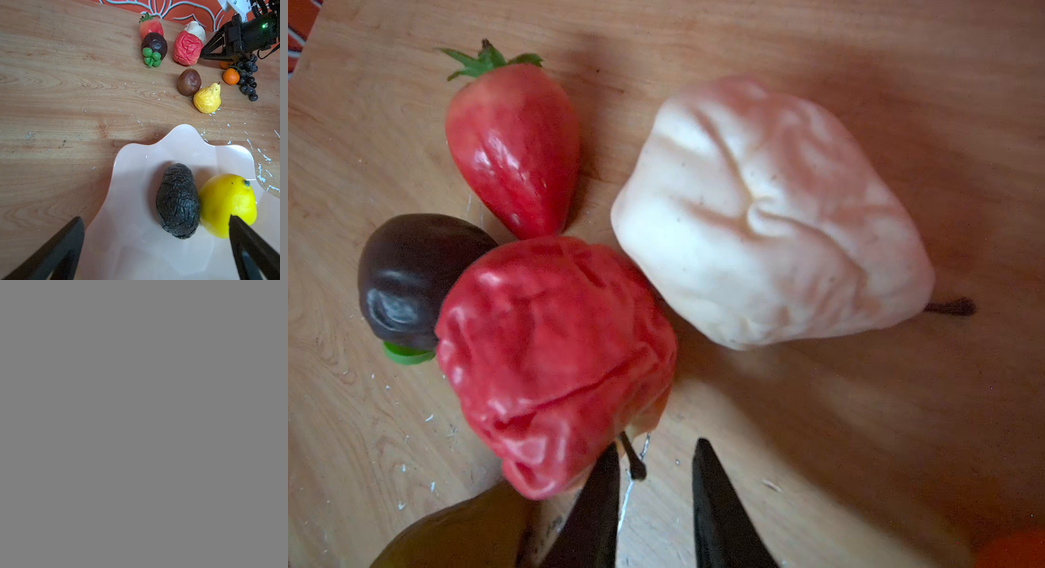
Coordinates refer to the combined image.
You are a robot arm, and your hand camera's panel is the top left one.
Prompt: The fruit bowl at (133, 241): how far above or below the gripper axis, as the wrist camera sees it?
A) 0.10 m up B) 0.10 m down
Response: B)

Prompt: Is the avocado at (179, 201) sitting left or right of the fingertips?
A) left B) right
Response: B)

Prompt: Which way should the end effector shift to line up with the lemon at (225, 201), left or right?
A) right B) left
Response: A)

Prompt: From the wrist camera, does the fruit bowl at (133, 241) show up left or right of the gripper?
A) left B) right
Response: A)

Prompt: how much further forward from fingertips to the lemon at (225, 201)
A) 0.17 m B) 0.04 m C) 0.06 m D) 0.10 m
Response: C)

